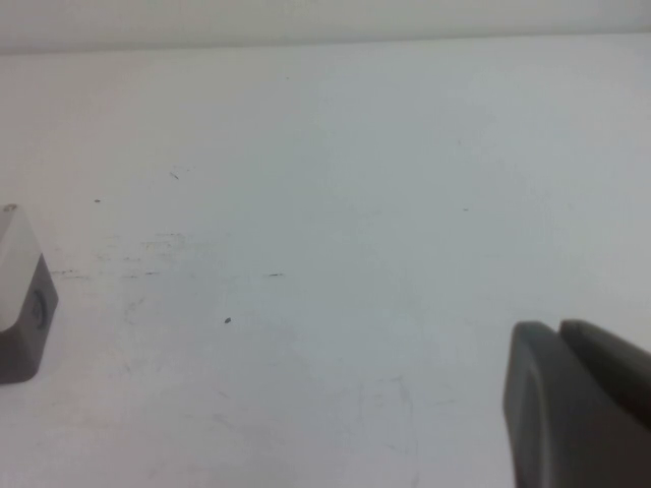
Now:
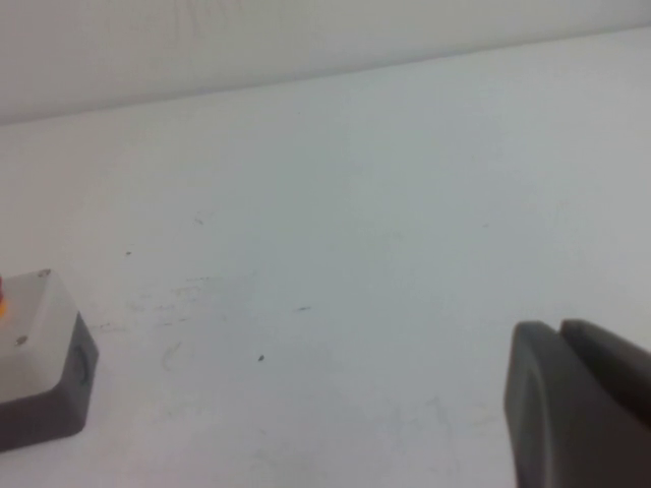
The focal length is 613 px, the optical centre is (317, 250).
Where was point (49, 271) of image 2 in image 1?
[15, 207]
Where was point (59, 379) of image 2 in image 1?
[15, 321]
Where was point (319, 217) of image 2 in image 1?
[299, 185]
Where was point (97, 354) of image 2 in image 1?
[56, 300]
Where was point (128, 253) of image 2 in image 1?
[98, 201]
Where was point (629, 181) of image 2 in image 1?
[609, 184]
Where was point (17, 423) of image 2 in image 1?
out of view
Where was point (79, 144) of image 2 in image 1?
[55, 83]
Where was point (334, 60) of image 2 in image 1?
[328, 28]
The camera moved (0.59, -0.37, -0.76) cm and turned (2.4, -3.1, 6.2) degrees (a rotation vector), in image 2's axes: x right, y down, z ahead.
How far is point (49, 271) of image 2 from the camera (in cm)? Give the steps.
In image 1: (15, 207)
Lens distortion: small
Without the rotation = (15, 207) rotated by (-2.4, 3.1, -6.2) degrees = (54, 264)
Shift in y = 264 - 271 = -7 px, too small to triangulate
Depth ≈ 34.3 cm
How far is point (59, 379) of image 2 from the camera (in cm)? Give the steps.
In image 1: (15, 321)
Lens distortion: small
Without the rotation = (15, 321) rotated by (-2.4, 3.1, -6.2) degrees = (64, 375)
Shift in x = 64 - 59 = 5 px, too small to triangulate
Depth ≈ 31.4 cm
